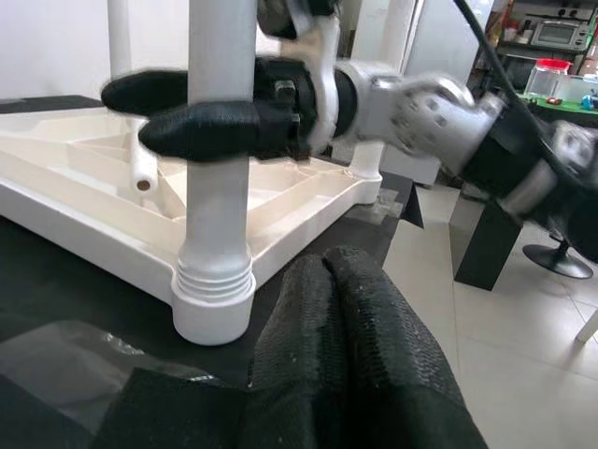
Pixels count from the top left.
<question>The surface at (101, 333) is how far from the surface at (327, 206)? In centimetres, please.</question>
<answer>23.4 cm</answer>
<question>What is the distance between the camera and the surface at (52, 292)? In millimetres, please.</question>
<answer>242 mm</answer>
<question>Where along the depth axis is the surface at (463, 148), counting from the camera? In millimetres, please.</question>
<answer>243 mm</answer>
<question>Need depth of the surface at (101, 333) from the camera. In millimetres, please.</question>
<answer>216 mm</answer>
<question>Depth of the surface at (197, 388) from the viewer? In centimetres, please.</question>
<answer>6.1 cm</answer>
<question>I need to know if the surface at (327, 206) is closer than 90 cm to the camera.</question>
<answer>yes</answer>
